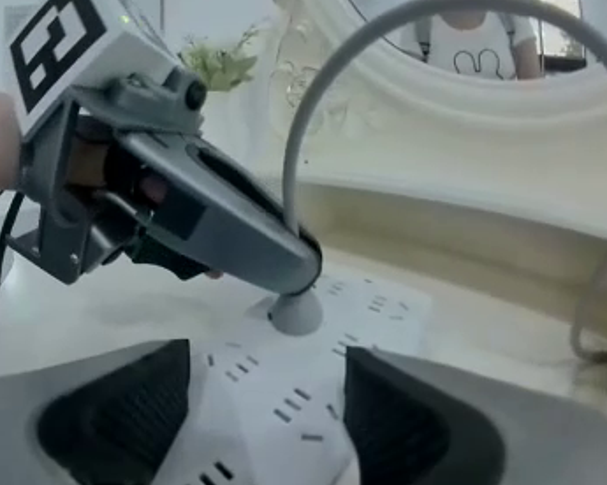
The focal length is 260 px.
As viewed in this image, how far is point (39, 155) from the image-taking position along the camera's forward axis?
73 mm

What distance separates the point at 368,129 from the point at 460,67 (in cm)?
13.1

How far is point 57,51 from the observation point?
2.42 inches

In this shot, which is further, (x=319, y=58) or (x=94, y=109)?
(x=319, y=58)

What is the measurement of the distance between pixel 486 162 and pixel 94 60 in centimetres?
32.6

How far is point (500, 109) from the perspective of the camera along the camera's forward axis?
0.21 m

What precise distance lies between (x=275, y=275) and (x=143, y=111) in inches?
3.83

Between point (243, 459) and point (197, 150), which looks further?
point (197, 150)

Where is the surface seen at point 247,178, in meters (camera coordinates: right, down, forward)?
(-0.034, -0.039, 0.155)

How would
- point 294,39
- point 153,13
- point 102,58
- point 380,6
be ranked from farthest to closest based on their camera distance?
point 153,13 > point 294,39 > point 380,6 > point 102,58

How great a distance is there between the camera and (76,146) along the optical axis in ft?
0.29

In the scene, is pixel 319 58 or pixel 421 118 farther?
pixel 319 58

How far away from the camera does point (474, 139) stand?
0.25 m

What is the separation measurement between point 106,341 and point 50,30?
207 mm

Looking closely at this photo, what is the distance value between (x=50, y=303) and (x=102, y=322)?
91 millimetres

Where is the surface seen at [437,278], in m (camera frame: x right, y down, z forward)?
(0.127, 0.035, 0.243)

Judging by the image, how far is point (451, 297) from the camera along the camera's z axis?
0.710 ft

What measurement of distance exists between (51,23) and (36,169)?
6.4 cm

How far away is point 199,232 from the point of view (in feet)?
0.34

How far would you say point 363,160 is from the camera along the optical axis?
1.105 ft

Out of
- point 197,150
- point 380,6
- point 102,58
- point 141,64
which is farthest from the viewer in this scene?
point 380,6

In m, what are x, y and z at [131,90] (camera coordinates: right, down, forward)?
(-0.073, -0.065, 0.088)

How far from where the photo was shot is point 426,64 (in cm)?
25.2
